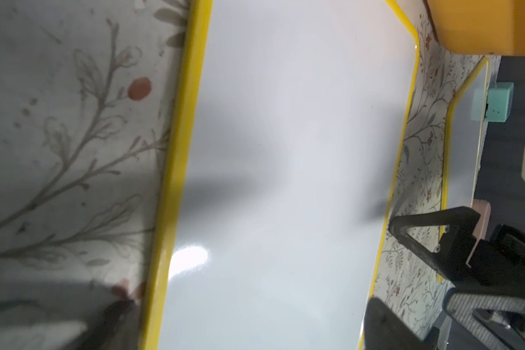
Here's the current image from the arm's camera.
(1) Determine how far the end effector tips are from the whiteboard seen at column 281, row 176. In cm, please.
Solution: 6.2 centimeters, roughly.
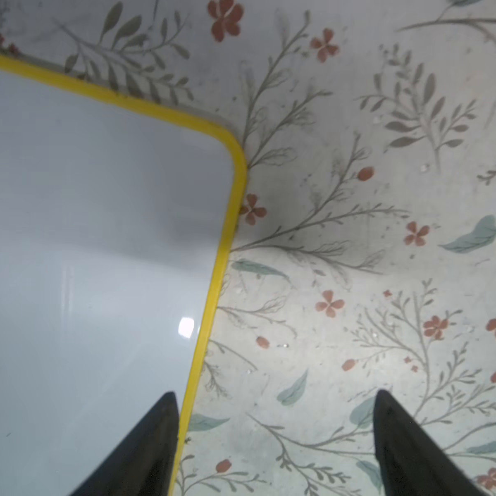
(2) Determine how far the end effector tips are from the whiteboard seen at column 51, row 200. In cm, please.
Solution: 14.3 centimeters, roughly.
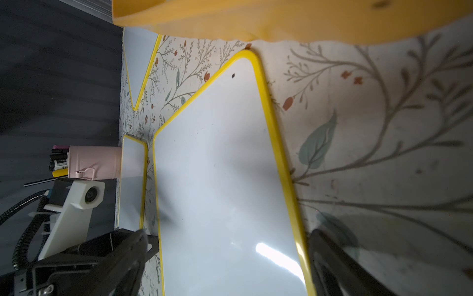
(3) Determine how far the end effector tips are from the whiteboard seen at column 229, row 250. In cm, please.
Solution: 5.9 centimeters, roughly.
